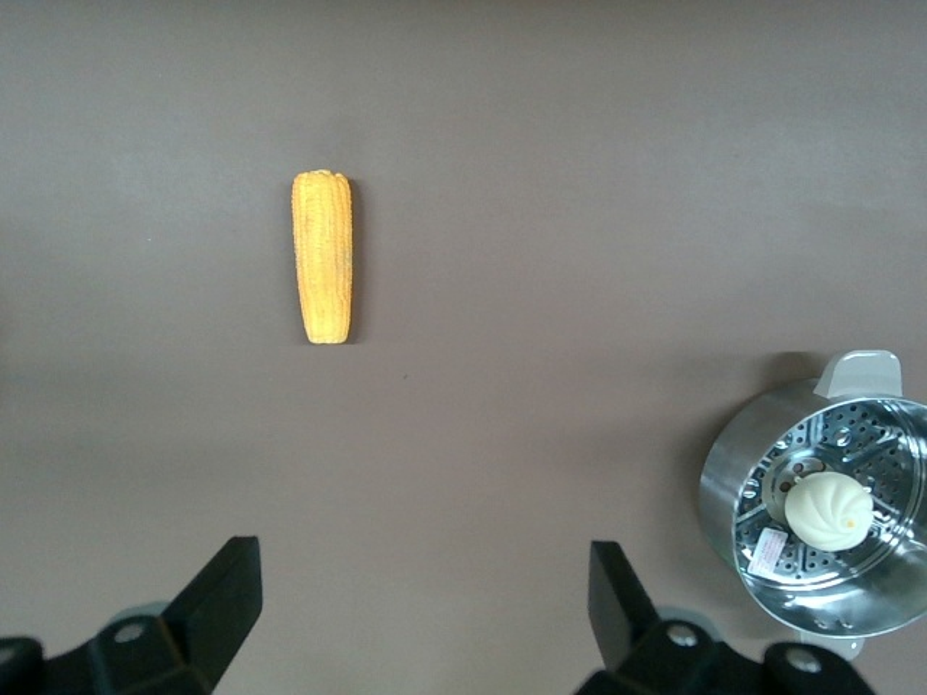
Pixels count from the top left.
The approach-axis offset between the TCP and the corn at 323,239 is 34.5cm.
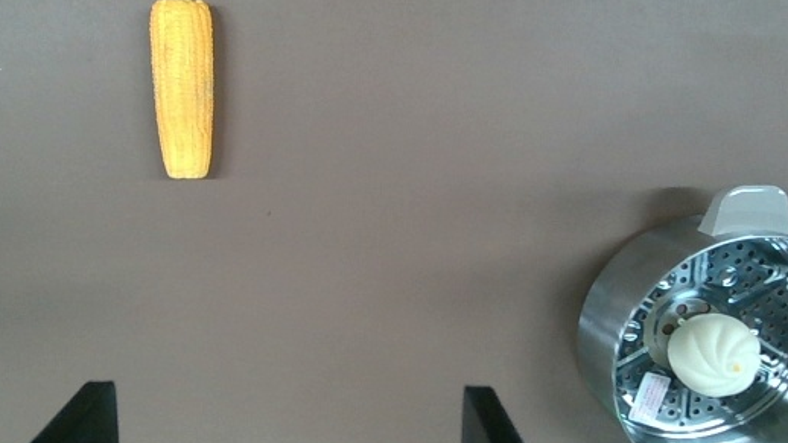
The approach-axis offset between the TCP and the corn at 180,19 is 34.1cm.
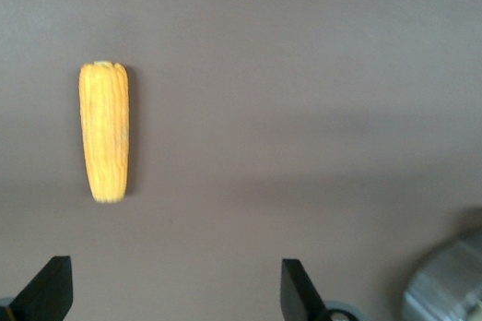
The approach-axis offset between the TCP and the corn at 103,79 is 21.7cm.
